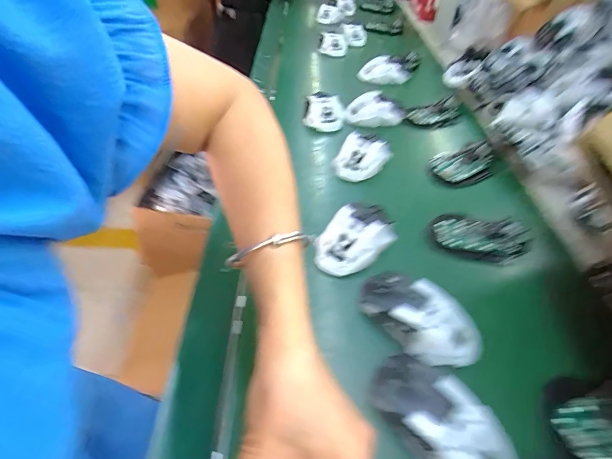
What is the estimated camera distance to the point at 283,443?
0.20 m

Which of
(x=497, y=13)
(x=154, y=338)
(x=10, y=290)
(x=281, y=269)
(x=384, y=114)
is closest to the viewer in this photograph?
(x=10, y=290)

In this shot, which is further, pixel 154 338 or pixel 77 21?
pixel 154 338

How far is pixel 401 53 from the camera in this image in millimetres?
886

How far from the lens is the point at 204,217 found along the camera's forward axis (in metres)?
0.93

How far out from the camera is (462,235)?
0.42 meters

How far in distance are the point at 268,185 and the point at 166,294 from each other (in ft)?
3.22

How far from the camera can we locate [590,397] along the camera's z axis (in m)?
0.29

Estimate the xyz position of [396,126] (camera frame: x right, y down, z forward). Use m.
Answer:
(0.165, -0.188, 0.625)

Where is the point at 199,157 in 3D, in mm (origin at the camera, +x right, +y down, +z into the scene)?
(-297, -201, 960)

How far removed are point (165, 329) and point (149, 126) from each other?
102.5 cm

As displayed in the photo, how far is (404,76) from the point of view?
73.3cm

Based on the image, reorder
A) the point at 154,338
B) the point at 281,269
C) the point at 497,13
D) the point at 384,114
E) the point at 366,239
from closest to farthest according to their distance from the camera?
1. the point at 281,269
2. the point at 366,239
3. the point at 384,114
4. the point at 497,13
5. the point at 154,338

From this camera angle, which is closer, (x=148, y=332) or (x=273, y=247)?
(x=273, y=247)

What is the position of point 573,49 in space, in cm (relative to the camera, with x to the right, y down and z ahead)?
(44.6, -30.0, 57.4)

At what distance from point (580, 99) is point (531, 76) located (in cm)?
9.9

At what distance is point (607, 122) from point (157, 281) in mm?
1125

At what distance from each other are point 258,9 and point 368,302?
120.7cm

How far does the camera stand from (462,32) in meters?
0.92

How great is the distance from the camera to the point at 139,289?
1099 mm

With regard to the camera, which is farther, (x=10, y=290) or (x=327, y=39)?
(x=327, y=39)

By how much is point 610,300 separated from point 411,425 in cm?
28.8

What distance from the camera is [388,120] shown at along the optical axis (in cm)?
60.2
